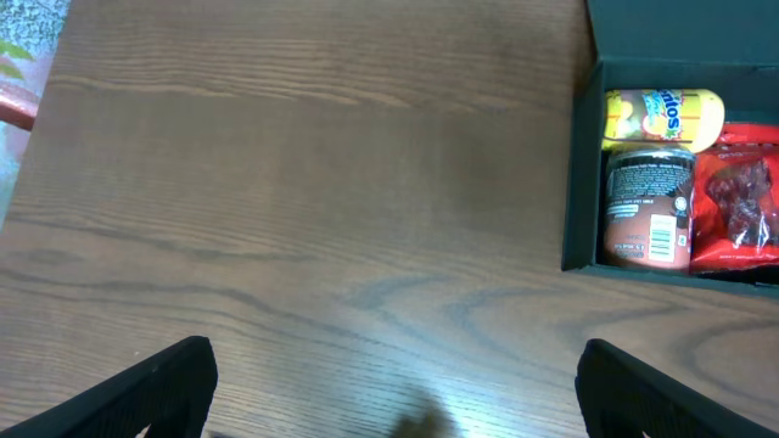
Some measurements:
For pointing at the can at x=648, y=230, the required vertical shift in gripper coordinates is down.
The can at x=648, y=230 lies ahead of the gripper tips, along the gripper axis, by 8.3 inches.
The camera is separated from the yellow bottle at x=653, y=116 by 13.6 inches.
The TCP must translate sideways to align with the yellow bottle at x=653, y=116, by 9.1 inches right.
